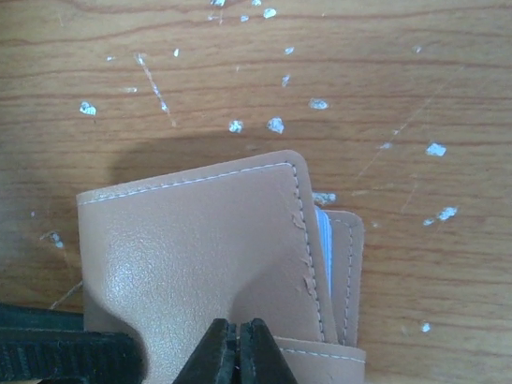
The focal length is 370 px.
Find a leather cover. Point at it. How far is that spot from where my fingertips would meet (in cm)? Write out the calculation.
Where the fingertips would meet: pixel (242, 334), depth ≈ 9.6 cm
Leather cover: pixel (190, 248), depth ≈ 9.9 cm
Ahead = object depth - fingertip depth = 9.9 - 9.6 = 0.3 cm
Right of the fingertips ≈ -1.4 cm
Down from the fingertips ≈ -2.2 cm
Total distance = sqrt(ahead^2 + right^2 + down^2) = sqrt(0.3^2 + (-1.4)^2 + (-2.2)^2) = 2.6 cm
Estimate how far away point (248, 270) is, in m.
0.096
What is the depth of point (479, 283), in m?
0.100
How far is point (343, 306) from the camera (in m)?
0.101
